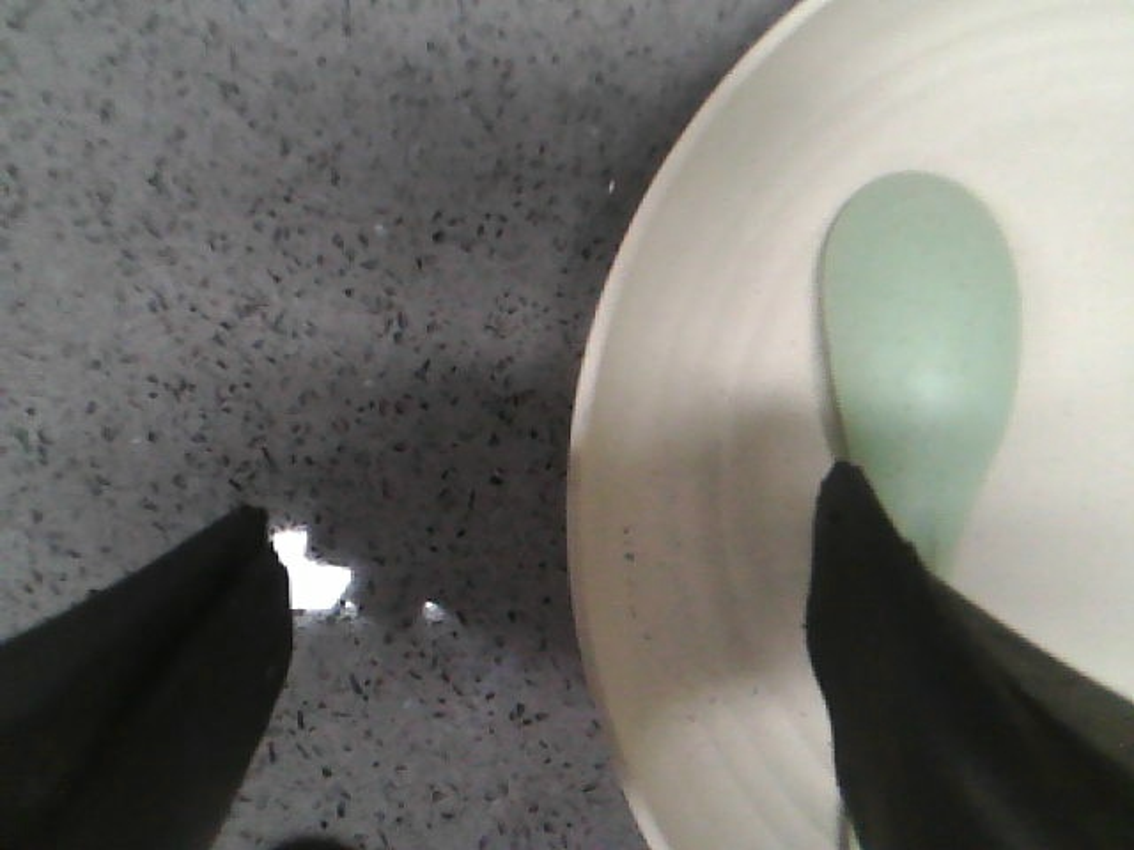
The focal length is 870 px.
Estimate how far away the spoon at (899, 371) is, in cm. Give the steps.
Real size: about 3.6 cm
Edges: (824, 371), (1017, 371)
Apparent size = 1017 - 824 = 193 px
Distance from the camera = focal length * real size / apparent size = 870 * 3.6 / 193 = 16.2 cm
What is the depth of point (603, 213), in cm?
17.4
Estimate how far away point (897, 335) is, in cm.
16.6
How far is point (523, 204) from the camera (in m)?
0.173
